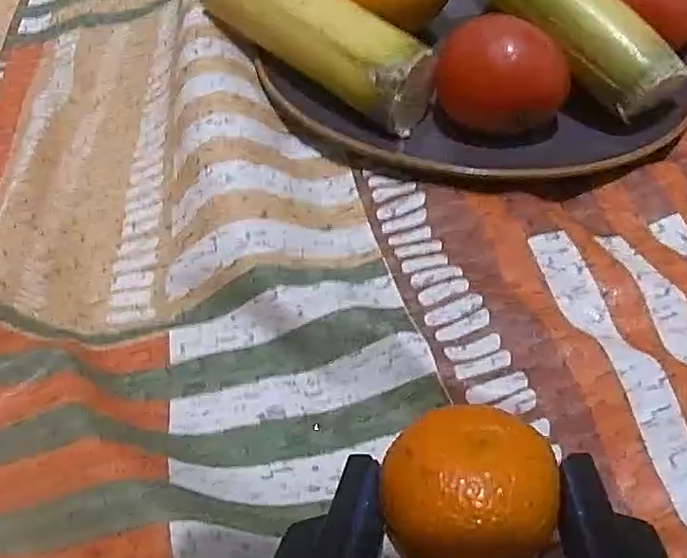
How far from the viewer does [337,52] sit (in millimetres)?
194

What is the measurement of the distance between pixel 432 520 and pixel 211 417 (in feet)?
0.243

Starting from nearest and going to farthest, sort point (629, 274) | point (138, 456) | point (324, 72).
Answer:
point (138, 456) → point (629, 274) → point (324, 72)

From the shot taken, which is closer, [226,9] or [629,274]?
[629,274]

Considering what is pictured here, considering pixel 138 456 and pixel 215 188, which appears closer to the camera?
pixel 138 456

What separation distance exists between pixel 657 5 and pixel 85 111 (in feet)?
0.824

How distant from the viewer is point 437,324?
15.0cm

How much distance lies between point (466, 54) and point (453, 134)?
0.095 ft

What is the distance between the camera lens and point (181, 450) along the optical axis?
0.460 feet

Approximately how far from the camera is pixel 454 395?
138 millimetres

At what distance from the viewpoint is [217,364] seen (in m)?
0.162

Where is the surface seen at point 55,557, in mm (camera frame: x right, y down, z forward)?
(-72, 62, 114)

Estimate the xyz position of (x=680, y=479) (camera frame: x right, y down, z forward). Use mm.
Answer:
(80, 48, 117)

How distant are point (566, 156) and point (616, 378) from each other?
85 millimetres

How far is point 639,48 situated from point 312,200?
126mm

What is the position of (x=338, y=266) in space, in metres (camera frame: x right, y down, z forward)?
(-0.001, -0.004, 0.168)

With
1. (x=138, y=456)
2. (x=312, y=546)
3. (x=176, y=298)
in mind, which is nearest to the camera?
(x=312, y=546)

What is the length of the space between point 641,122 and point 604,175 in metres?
0.031

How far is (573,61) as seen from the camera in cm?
19.2

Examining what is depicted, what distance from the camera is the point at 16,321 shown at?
6.38 inches

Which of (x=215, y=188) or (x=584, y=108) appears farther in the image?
(x=584, y=108)

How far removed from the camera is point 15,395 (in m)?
0.141

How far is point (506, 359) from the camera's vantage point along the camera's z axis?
0.140 metres
